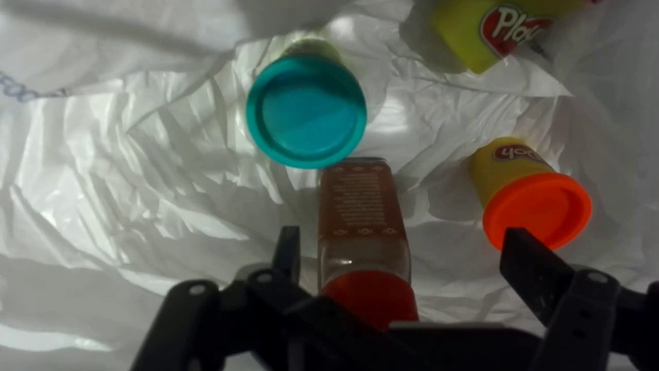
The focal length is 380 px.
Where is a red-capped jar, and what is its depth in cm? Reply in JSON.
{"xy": [363, 206], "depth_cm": 18.5}
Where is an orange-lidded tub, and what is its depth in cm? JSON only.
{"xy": [537, 209], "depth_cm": 19.1}
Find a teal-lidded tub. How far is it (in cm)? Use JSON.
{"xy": [307, 110], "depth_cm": 15.9}
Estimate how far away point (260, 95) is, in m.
0.15
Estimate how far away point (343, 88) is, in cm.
15.3
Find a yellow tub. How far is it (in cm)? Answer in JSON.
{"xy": [463, 30], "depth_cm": 15.2}
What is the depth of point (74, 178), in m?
0.24
